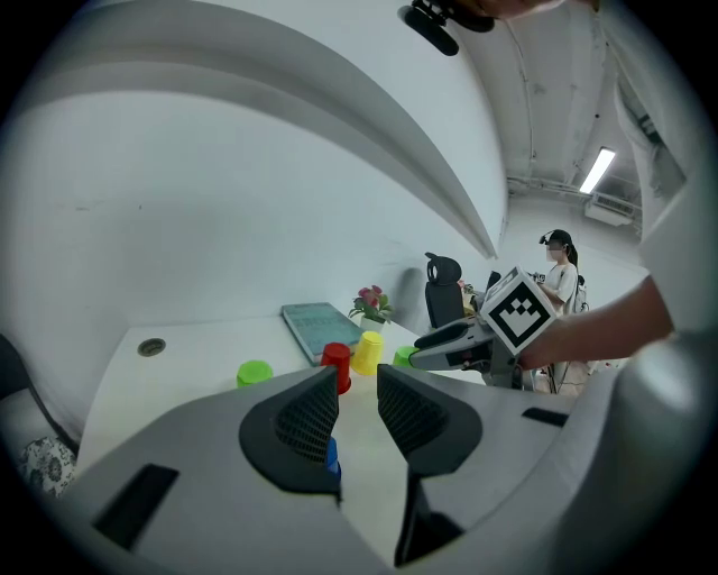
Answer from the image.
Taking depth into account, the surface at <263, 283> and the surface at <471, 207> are 55.4 in apart.
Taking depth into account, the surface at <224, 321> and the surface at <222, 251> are 7.5 in apart.
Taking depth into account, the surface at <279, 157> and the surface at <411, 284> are 35.5 in apart.
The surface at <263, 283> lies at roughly 17.5 in from the camera.
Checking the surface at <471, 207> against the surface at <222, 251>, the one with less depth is the surface at <222, 251>.
